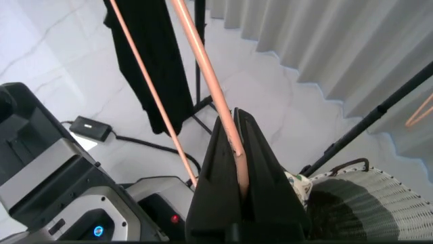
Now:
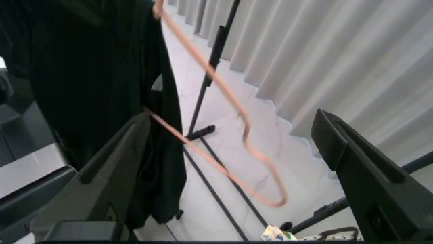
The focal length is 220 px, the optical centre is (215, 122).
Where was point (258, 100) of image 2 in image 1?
[260, 54]
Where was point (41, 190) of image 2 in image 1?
[62, 177]
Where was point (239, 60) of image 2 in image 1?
[231, 18]
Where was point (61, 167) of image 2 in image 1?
[72, 156]
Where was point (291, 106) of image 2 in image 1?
[294, 52]
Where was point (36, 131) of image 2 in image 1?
[44, 131]
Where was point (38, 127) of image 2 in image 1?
[45, 127]
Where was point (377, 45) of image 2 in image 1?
out of view
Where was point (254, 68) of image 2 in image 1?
[250, 20]
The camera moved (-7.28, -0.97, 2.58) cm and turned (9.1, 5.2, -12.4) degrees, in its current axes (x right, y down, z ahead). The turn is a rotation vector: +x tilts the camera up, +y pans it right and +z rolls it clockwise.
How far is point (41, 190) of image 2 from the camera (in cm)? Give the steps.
Match in image 1: (62, 177)
Lens distortion: small
Corrected for the turn = (62, 177) rotated by (-9.1, -5.2, 12.4) degrees = (9, 180)
Shift in x = 9 - 41 = -32 px
Pixels from centre = 9 - 215 = -206 px
Depth = (focal length × move right - pixels from centre × move ahead) / shift = (220 × (-7.28) - (-206) × 2.58) / (-32) = (-1601.6 - (-531.48)) / (-32) = -1070.12 / (-32) = 33.4 cm
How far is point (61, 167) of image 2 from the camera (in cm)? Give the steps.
Match in image 1: (72, 156)
Lens distortion: small
Corrected for the turn = (72, 156) rotated by (-9.1, -5.2, 12.4) degrees = (29, 159)
Shift in x = 29 - 61 = -32 px
Pixels from centre = 29 - 215 = -186 px
Depth = (focal length × move right - pixels from centre × move ahead) / shift = (220 × (-7.28) - (-186) × 2.58) / (-32) = (-1601.6 - (-479.88)) / (-32) = -1121.72 / (-32) = 35.1 cm
